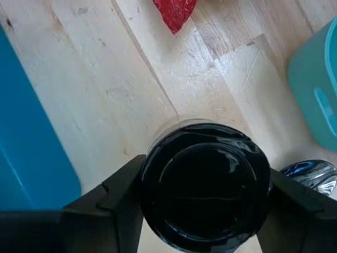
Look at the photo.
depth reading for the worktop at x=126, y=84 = 17.3 cm.
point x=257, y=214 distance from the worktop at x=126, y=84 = 13.2 cm.
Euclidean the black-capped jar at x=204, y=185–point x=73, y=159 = 13.4 cm.
